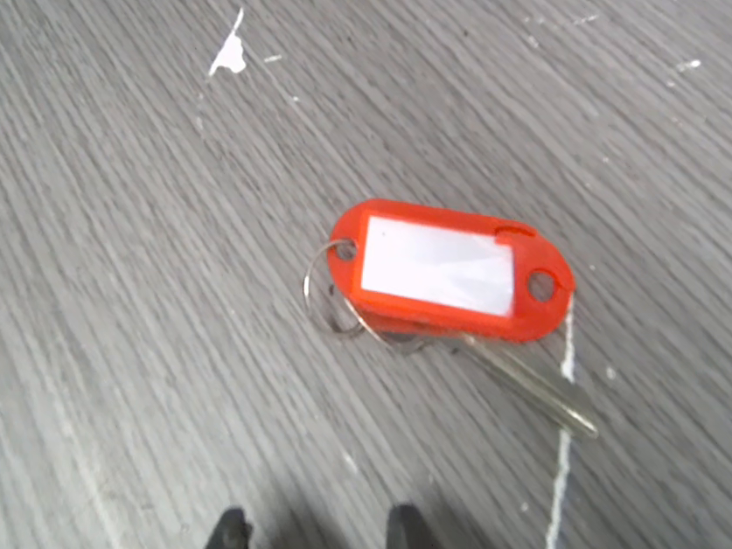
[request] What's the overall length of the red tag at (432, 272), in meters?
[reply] Around 0.049 meters
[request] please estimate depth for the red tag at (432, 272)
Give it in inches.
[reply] Around 4.5 inches
